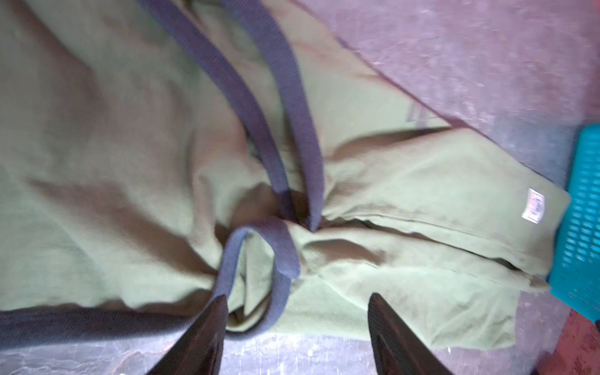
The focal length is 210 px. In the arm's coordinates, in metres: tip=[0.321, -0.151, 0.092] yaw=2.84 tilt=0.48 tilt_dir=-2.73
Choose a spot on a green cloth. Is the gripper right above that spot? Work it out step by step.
Green cloth: at (134, 176)
Where the gripper would land: (261, 244)
Gap right in the image ~ -0.077 m
Gap up in the image ~ 0.049 m
Image right, in the arm's axes = (cos(yaw), sin(yaw)) = (cos(2.84), sin(2.84)) = (-0.955, 0.297)
Image up, in the arm's axes = (-sin(yaw), cos(yaw)) = (-0.297, -0.955)
Move = gap right * image right + gap up * image up = -0.077 * (-0.955, 0.297) + 0.049 * (-0.297, -0.955) = (0.059, -0.070) m
New position = tip + move = (0.321, -0.151) + (0.059, -0.070) = (0.380, -0.221) m
Length of the move = sqrt(0.059**2 + (-0.070)**2) = 0.092 m
Lined up (within 0.02 m)? 0.092 >= 0.02, so no
